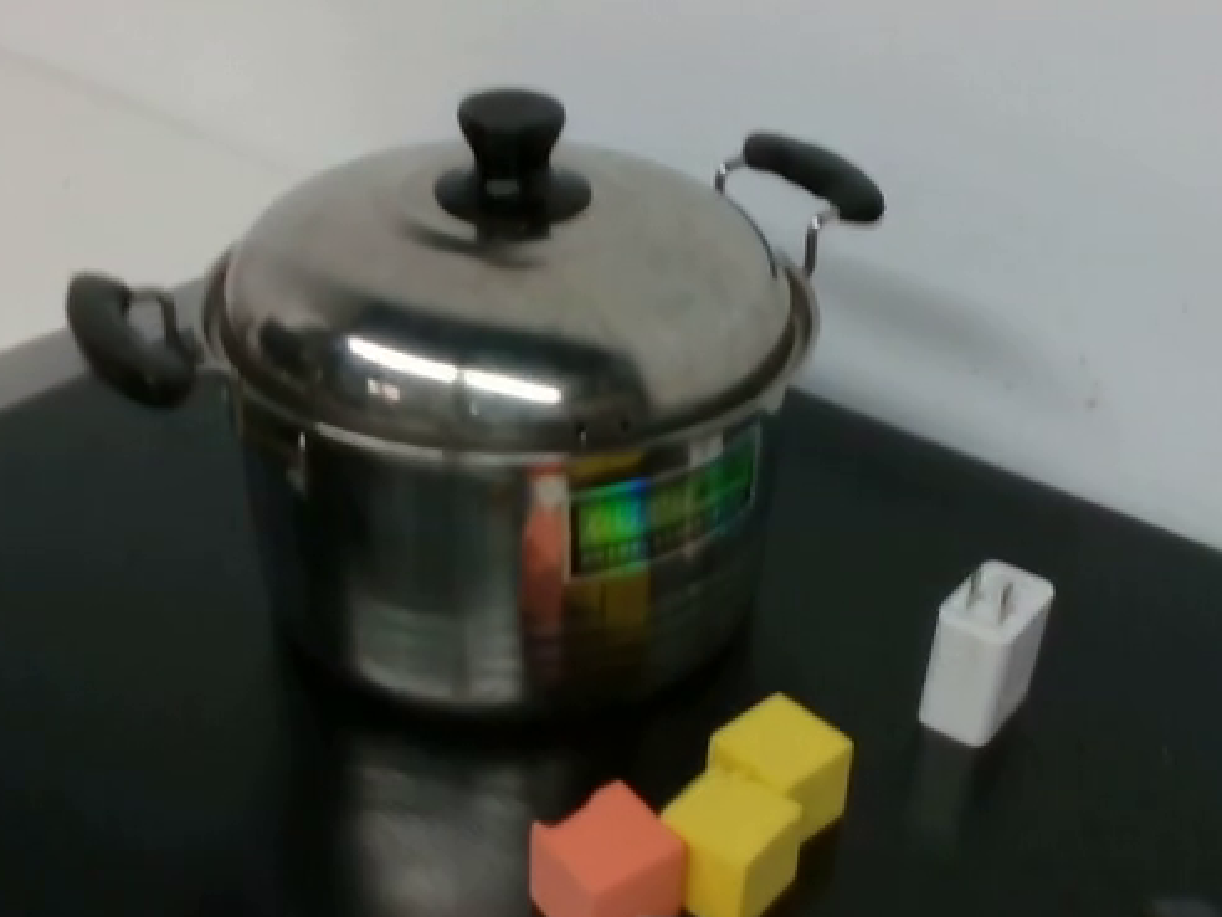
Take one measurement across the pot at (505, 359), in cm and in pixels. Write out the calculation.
Physical size ≈ 22.0 cm
Edge pixels: (422, 144), (666, 683)
Apparent size = √((666 - 422)² + (683 - 144)²) = 592 px
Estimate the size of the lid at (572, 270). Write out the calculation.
Physical size ≈ 19.7 cm
Edge pixels: (224, 270), (786, 270)
Apparent size = 786 - 224 = 562 px
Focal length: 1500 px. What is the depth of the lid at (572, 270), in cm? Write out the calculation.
Depth = focal length · physical size / apparent size = 1500 · 19.7 / 562 = 52.6 cm
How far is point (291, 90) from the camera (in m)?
0.989
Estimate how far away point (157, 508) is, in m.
0.662
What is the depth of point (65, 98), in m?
1.104
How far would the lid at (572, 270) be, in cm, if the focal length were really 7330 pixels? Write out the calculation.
Depth = focal length · physical size / apparent size = 7330 · 19.7 / 562 = 256.9 cm
